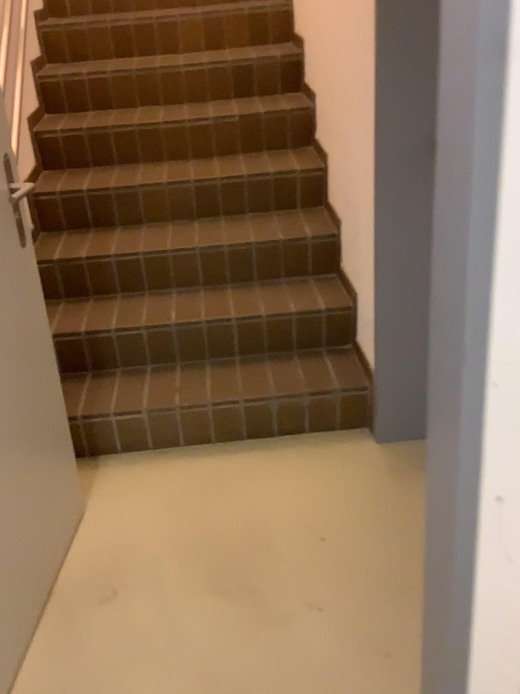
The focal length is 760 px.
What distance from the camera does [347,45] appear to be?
223 cm

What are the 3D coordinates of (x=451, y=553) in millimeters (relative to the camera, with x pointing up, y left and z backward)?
(-279, -258, -1052)

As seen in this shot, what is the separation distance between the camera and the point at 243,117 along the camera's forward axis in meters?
3.15

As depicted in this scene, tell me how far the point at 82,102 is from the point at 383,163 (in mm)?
1612

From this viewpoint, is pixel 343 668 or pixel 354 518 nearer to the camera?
pixel 343 668

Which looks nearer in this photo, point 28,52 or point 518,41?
point 518,41

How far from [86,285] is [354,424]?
110cm

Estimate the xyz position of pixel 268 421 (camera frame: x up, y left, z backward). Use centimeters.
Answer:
(-24, -3, -249)

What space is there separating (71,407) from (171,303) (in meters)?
0.51

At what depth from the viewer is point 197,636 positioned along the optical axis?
6.00ft

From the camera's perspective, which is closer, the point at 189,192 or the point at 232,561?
the point at 232,561

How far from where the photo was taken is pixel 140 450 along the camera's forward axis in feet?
8.14

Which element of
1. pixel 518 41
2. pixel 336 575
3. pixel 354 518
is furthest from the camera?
pixel 354 518

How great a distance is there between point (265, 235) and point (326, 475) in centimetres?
95

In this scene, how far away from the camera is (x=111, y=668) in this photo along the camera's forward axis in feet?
5.77

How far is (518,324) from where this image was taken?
87 centimetres

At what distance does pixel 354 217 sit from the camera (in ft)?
8.09

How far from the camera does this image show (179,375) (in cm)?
257

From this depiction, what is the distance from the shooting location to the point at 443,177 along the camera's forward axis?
0.88 m

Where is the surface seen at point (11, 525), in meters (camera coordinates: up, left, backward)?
(-0.40, 0.56, -1.71)

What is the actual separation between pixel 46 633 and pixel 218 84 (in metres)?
2.32

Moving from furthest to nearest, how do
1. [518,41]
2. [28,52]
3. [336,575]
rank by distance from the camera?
[28,52], [336,575], [518,41]

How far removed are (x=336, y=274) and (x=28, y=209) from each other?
1.23 meters
